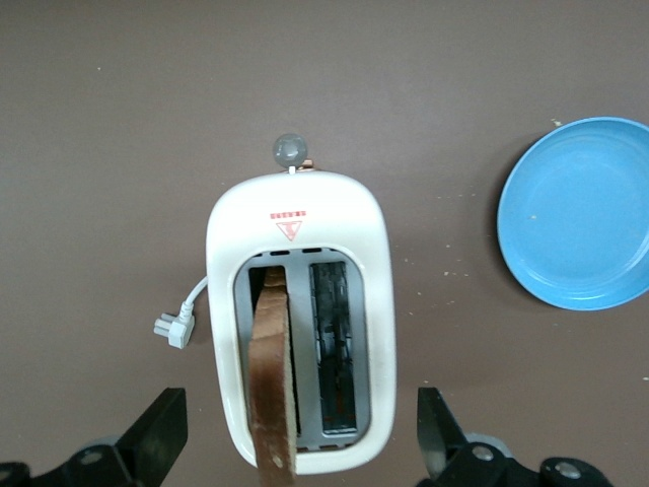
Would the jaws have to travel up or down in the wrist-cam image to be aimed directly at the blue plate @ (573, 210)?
up
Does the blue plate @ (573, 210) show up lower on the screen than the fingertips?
no
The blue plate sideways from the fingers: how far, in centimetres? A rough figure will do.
27 cm right
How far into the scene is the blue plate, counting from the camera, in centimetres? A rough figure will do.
around 41 cm
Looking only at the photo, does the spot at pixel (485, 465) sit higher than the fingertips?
no
